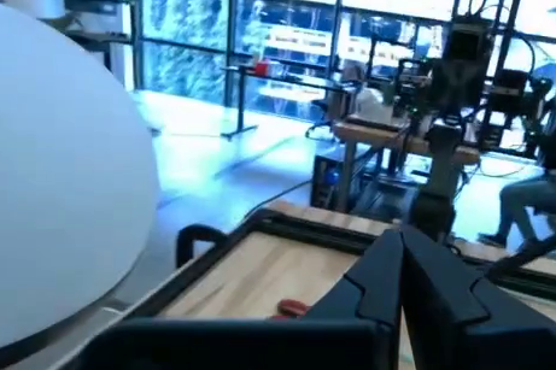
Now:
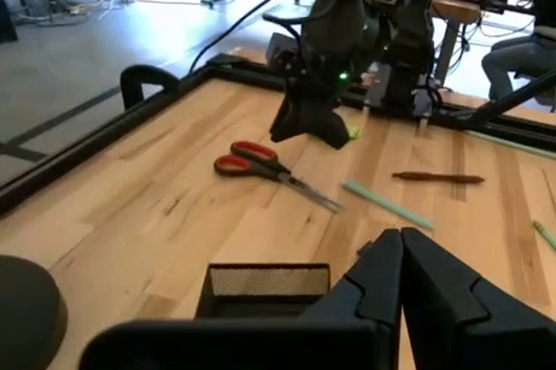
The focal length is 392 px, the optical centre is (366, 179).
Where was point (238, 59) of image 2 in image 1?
[276, 214]
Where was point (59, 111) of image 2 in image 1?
hidden
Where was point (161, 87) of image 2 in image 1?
[211, 244]
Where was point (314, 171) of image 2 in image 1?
hidden
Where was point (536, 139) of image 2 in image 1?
[550, 291]
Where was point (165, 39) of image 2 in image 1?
[186, 169]
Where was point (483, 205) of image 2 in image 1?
hidden
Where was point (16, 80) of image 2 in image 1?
hidden
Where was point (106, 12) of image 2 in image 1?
hidden
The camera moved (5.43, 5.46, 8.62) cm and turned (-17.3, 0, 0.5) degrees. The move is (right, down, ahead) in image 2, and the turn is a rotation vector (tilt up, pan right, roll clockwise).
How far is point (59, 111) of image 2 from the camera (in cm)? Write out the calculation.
In image 1: hidden, so can't triangulate
Depth by eye ≈ 209.7 cm
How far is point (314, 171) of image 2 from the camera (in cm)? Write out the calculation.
In image 1: hidden, so can't triangulate
Depth by eye ≈ 54.6 cm
